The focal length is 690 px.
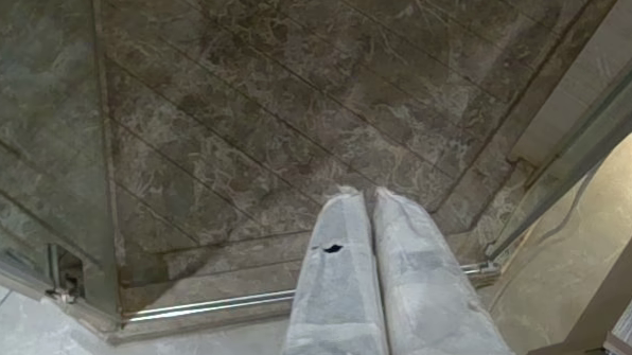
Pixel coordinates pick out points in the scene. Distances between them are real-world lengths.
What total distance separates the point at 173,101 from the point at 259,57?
0.540 ft

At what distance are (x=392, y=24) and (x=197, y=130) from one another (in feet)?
1.260

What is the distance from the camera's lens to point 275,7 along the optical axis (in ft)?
4.067

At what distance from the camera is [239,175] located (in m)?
1.132

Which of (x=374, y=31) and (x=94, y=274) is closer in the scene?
(x=94, y=274)

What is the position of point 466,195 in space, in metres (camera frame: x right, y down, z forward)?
(0.242, 0.032, 1.120)

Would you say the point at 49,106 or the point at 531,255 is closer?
the point at 49,106

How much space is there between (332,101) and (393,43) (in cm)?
15.1

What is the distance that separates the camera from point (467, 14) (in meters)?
1.232

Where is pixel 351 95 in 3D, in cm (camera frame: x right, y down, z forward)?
(5.9, -13.3, 117.9)

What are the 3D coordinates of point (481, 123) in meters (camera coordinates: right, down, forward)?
(0.274, -0.086, 1.160)

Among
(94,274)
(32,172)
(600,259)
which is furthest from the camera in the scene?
(600,259)

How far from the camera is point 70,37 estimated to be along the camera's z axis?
0.986m

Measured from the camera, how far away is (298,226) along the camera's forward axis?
3.614 feet

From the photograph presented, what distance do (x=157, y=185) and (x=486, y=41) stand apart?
0.609 metres

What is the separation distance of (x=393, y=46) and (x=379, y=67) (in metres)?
0.048

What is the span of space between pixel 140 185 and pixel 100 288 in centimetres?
24.9

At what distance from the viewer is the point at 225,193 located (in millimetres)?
1121

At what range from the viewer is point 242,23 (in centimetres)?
122.9

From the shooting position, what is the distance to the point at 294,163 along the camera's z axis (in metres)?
1.138

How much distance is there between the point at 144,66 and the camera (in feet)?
3.942

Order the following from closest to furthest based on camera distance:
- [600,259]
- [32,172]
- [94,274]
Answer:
1. [32,172]
2. [94,274]
3. [600,259]
